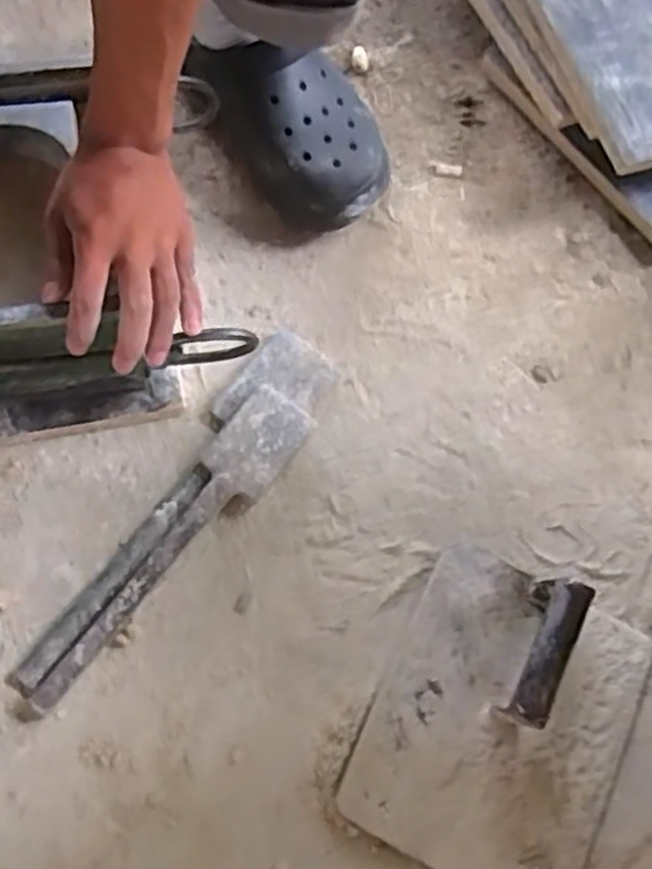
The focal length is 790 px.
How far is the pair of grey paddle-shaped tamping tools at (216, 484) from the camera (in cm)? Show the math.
Endpoints: (316, 350), (30, 711)
True size ≈ 34.7 cm
Size in the image = √((316 − 30)² + (711 − 350)²) = 461 px
Depth = focal length × true size / size in the image = 790 × 34.7 / 461 = 59.5 cm
